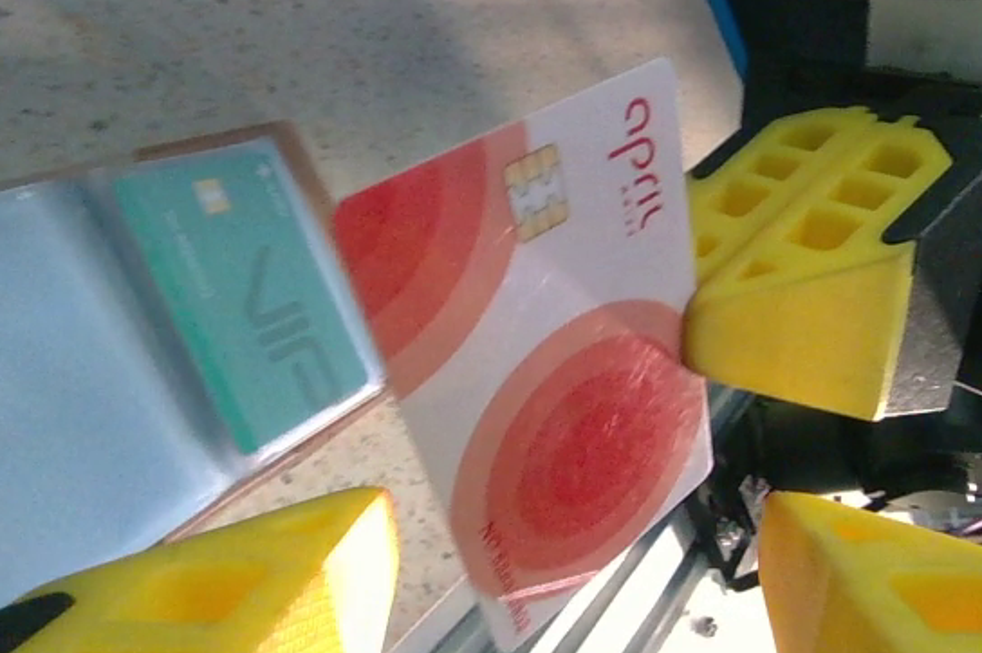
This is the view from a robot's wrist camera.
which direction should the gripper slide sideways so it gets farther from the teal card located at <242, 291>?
right
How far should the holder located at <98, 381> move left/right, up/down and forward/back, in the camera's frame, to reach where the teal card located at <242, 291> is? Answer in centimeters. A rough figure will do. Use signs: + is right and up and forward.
(2, 2, 4)
